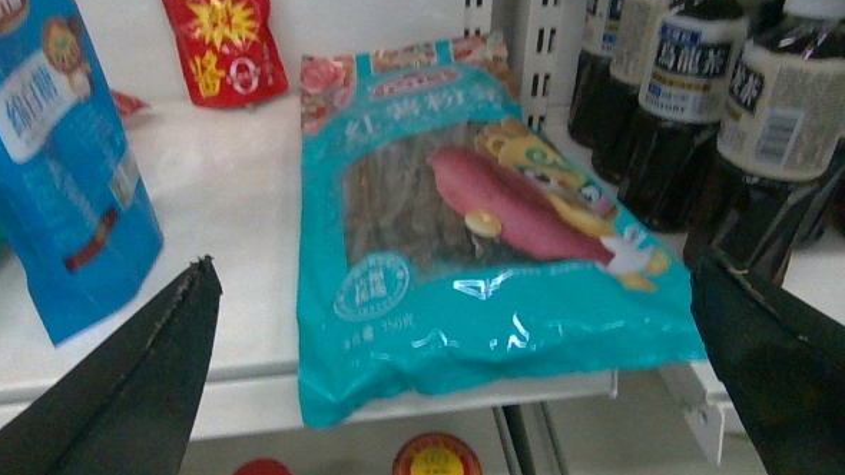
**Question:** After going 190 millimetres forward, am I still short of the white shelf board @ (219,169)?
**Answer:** Yes

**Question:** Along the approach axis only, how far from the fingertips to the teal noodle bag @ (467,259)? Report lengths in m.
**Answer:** Around 0.150 metres forward.

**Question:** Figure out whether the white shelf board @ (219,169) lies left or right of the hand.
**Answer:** Pretty sure it's left.

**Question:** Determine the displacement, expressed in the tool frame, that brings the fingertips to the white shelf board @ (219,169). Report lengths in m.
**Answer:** Go 0.147 metres left, 0.167 metres down and 0.309 metres forward.

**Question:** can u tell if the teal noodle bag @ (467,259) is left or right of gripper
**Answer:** Right!

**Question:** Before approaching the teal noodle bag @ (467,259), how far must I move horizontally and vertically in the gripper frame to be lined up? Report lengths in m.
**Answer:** To center the teal noodle bag @ (467,259) on the tool axis, the gripper moves 0.027 metres right and 0.122 metres down.

